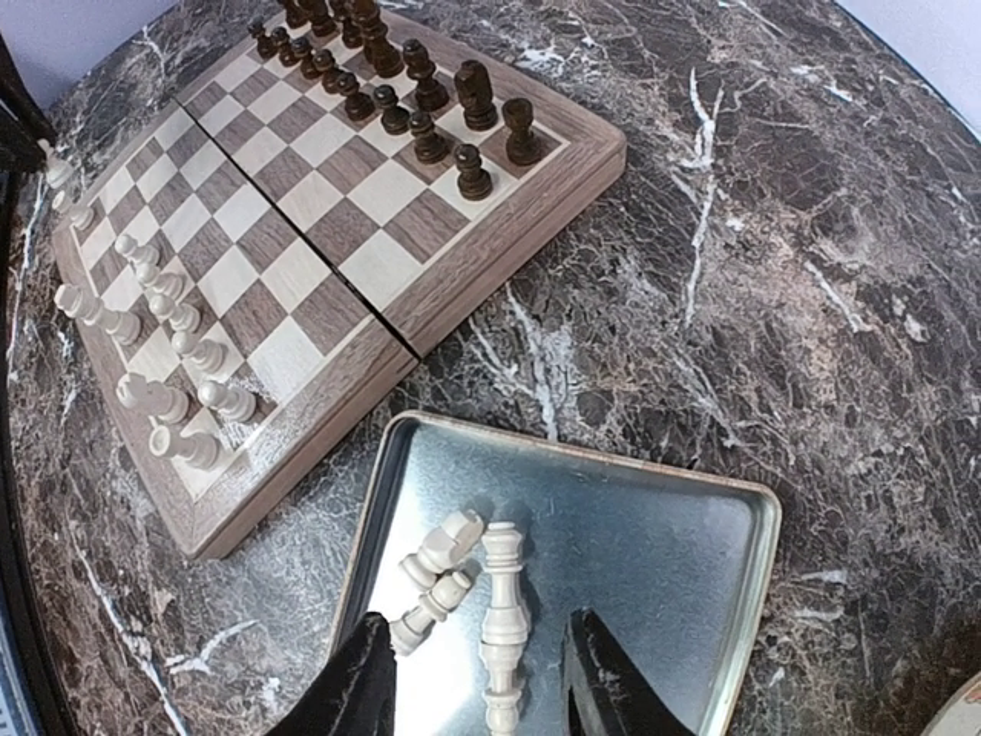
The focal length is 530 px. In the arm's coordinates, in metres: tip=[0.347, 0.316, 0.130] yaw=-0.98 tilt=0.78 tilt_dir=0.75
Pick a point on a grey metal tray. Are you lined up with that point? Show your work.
Grey metal tray: at (662, 548)
Going straight down, the gripper lands at: (521, 587)
Gap right in the picture: about 0.057 m
Gap up in the picture: about 0.013 m
Picture right, in the arm's axes = (cos(yaw), sin(yaw)) = (cos(-0.98), sin(-0.98)) = (0.557, -0.830)
Picture up, in the arm's axes = (-sin(yaw), cos(yaw)) = (0.830, 0.557)
Move = gap right * picture right + gap up * picture up = 0.057 * (0.557, -0.830) + 0.013 * (0.830, 0.557) = (0.043, -0.040) m
Target = tip + move = (0.347, 0.316) + (0.043, -0.040) = (0.390, 0.276) m
Distance to move = sqrt(0.043^2 + (-0.040)^2) = 0.059 m
Lined up (within 0.02 m)? 0.059 >= 0.02, so no
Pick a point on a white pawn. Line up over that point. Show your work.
White pawn: at (233, 402)
Going straight down, the gripper lands at: (521, 587)
Gap right in the picture: about -0.120 m
Gap up in the picture: about 0.073 m
Picture right, in the arm's axes = (cos(yaw), sin(yaw)) = (cos(-0.98), sin(-0.98)) = (0.557, -0.830)
Picture up, in the arm's axes = (-sin(yaw), cos(yaw)) = (0.830, 0.557)
Move = gap right * picture right + gap up * picture up = -0.120 * (0.557, -0.830) + 0.073 * (0.830, 0.557) = (-0.006, 0.140) m
Target = tip + move = (0.347, 0.316) + (-0.006, 0.140) = (0.341, 0.456) m
Distance to move = sqrt((-0.006)^2 + 0.140^2) = 0.140 m
Lined up before moving (within 0.02 m)? 0.140 >= 0.02, so no
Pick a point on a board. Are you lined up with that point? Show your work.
Board: at (331, 256)
Going straight down, the gripper lands at: (521, 587)
Gap right in the picture: about -0.084 m
Gap up in the picture: about 0.144 m
Picture right, in the arm's axes = (cos(yaw), sin(yaw)) = (cos(-0.98), sin(-0.98)) = (0.557, -0.830)
Picture up, in the arm's axes = (-sin(yaw), cos(yaw)) = (0.830, 0.557)
Move = gap right * picture right + gap up * picture up = -0.084 * (0.557, -0.830) + 0.144 * (0.830, 0.557) = (0.073, 0.150) m
Target = tip + move = (0.347, 0.316) + (0.073, 0.150) = (0.420, 0.466) m
Distance to move = sqrt(0.073^2 + 0.150^2) = 0.167 m
Lined up (within 0.02 m)? 0.167 >= 0.02, so no
